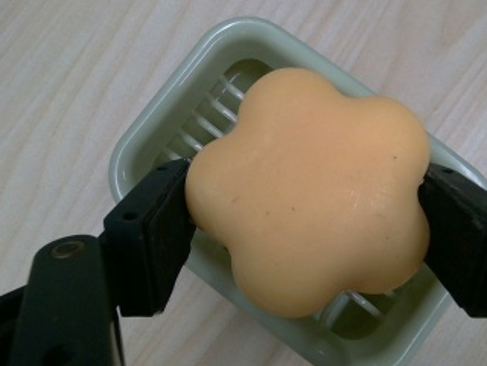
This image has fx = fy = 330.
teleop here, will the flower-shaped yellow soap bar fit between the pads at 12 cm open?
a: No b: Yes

b

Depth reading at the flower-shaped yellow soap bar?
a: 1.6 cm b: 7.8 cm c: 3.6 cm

b

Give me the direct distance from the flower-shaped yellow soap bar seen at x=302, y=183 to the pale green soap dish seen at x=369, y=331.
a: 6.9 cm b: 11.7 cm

a

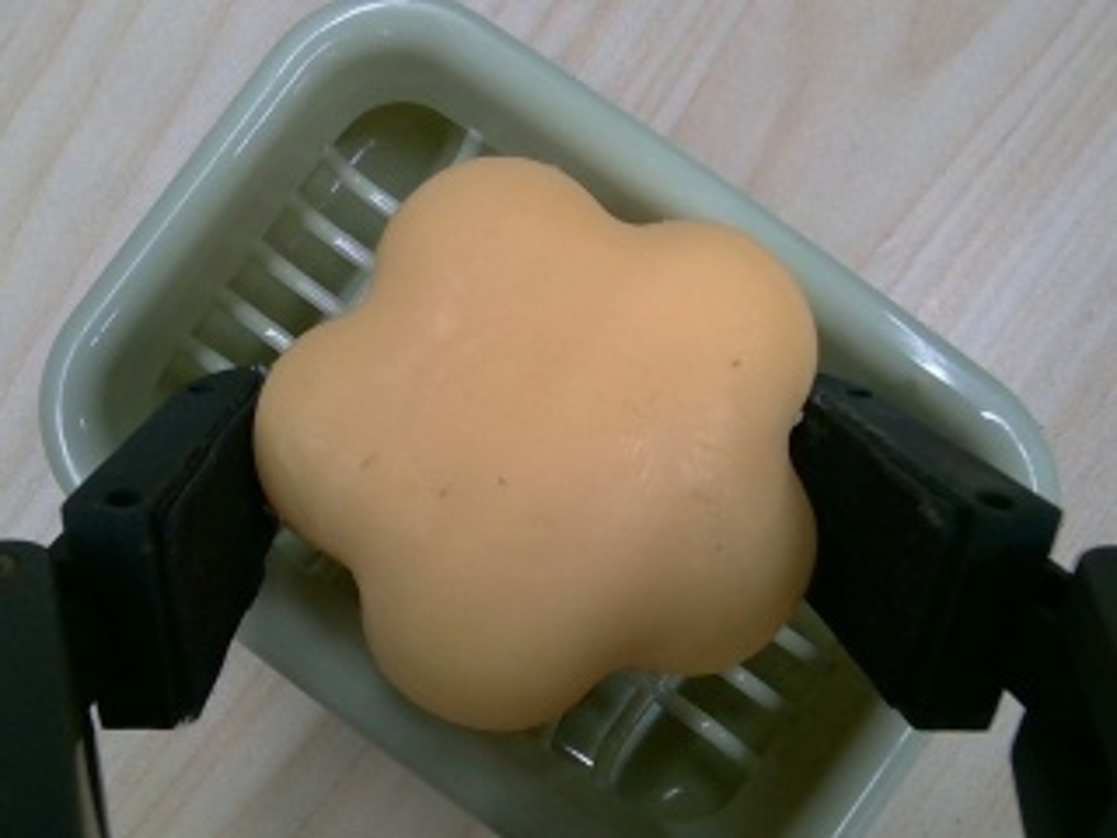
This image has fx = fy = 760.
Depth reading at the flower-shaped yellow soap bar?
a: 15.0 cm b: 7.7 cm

b

